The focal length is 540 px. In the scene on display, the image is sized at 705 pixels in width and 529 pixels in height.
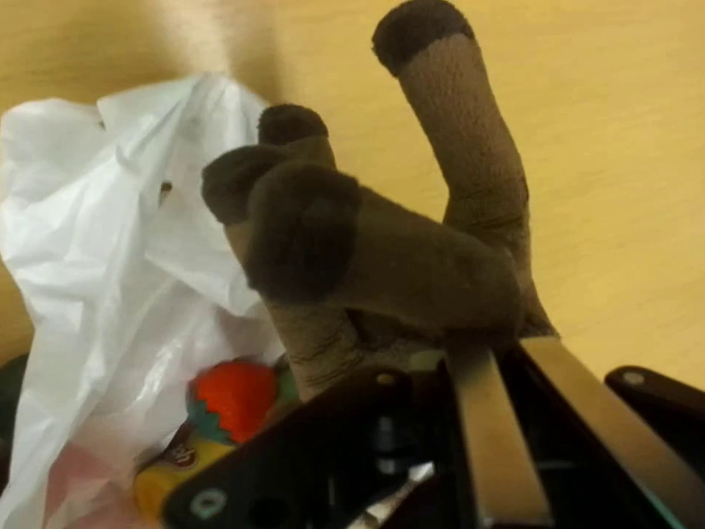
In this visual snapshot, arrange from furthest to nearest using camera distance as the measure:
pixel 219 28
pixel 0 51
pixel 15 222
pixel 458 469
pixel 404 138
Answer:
1. pixel 404 138
2. pixel 219 28
3. pixel 0 51
4. pixel 15 222
5. pixel 458 469

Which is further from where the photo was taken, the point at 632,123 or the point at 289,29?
the point at 632,123

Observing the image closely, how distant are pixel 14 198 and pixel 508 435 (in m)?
0.213

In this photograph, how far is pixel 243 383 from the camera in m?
0.308

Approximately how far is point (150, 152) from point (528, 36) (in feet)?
0.892

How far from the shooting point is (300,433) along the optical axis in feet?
0.327

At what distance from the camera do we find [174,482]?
0.960 ft

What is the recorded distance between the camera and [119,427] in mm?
290

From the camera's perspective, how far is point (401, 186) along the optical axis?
1.177ft

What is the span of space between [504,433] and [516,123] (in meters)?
0.327

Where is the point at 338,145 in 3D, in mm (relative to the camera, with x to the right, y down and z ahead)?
(-9, -74, 334)

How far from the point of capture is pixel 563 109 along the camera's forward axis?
38.9 centimetres

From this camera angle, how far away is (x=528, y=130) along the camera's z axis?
1.259 ft

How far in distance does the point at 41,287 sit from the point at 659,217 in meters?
0.465

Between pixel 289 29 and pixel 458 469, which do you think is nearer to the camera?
pixel 458 469

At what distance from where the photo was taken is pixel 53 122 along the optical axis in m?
0.224

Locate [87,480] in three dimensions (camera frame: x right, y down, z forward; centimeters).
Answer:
(-13.7, 11.2, 28.5)

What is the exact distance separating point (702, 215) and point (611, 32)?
0.683 ft

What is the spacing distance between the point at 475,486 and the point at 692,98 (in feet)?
1.564

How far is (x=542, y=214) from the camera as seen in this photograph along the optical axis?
41.2 centimetres

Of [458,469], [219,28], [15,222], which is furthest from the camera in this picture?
[219,28]

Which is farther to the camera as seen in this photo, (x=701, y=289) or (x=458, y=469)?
(x=701, y=289)

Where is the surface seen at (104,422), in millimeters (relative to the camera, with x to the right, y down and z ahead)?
(-128, 82, 284)
